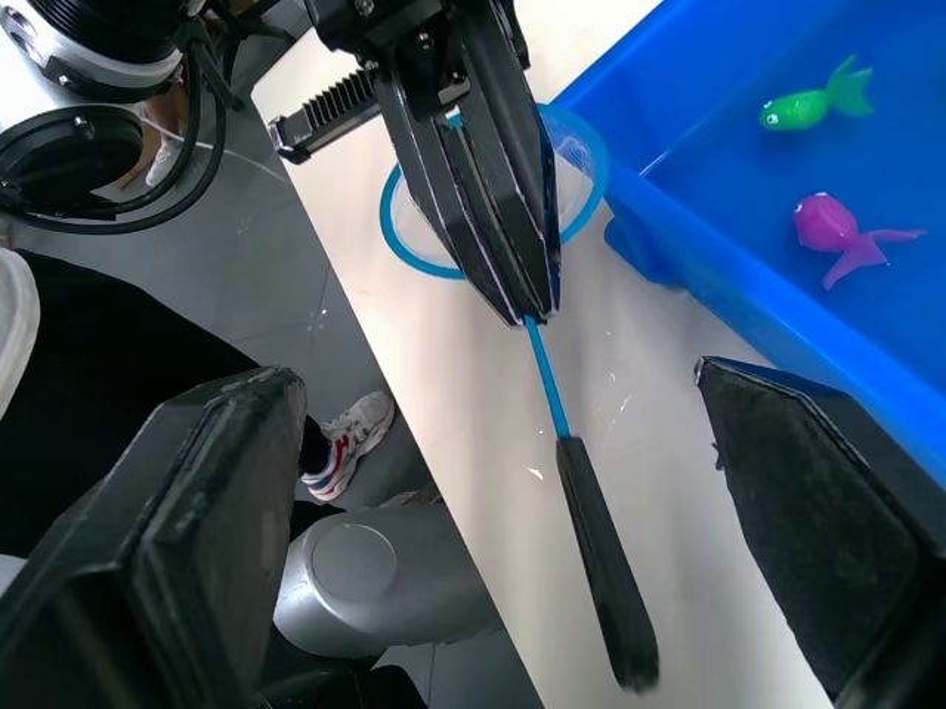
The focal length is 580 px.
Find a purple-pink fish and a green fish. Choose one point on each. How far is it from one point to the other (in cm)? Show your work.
Purple-pink fish: at (825, 225), depth ~ 21.1 cm
Green fish: at (795, 111), depth ~ 23.6 cm
Offset in the image plane ~ 5.3 cm
Depth offset = 23.6 - 21.1 = 2.5 cm
Total distance = sqrt(offset in the image plane**2 + depth offset**2) = sqrt(5.3**2 + 2.5**2) = 5.9 cm
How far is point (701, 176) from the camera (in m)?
0.262
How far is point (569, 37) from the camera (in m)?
0.366
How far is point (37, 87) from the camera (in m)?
0.217
